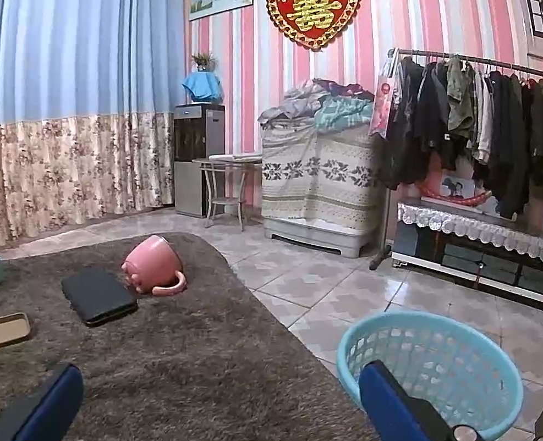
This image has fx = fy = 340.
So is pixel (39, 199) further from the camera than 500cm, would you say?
nope

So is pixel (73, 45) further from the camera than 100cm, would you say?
yep

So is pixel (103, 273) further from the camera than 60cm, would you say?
nope

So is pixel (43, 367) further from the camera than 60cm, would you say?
nope

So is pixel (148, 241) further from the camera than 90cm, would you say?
nope

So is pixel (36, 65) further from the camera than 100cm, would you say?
yep

